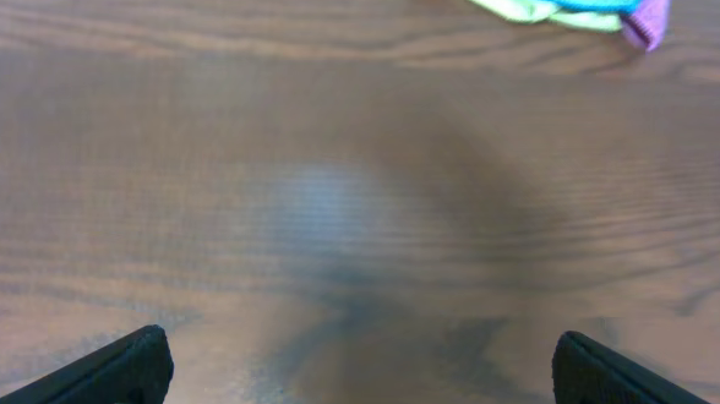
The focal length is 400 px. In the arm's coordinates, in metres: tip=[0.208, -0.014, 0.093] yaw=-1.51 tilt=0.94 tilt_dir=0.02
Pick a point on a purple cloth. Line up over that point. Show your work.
Purple cloth: at (645, 25)
Going straight down, the gripper lands at: (345, 396)
Gap right in the picture ~ 0.216 m
Gap up in the picture ~ 0.250 m
Picture right, in the arm's axes = (cos(yaw), sin(yaw)) = (cos(-1.51), sin(-1.51)) = (0.061, -0.998)
Picture up, in the arm's axes = (-sin(yaw), cos(yaw)) = (0.998, 0.061)
Move = gap right * picture right + gap up * picture up = 0.216 * (0.061, -0.998) + 0.250 * (0.998, 0.061) = (0.263, -0.200) m
New position = tip + move = (0.208, -0.014) + (0.263, -0.200) = (0.471, -0.214) m
Length of the move = sqrt(0.263**2 + (-0.200)**2) = 0.330 m
Lined up before the move (within 0.02 m)? 0.330 >= 0.02, so no
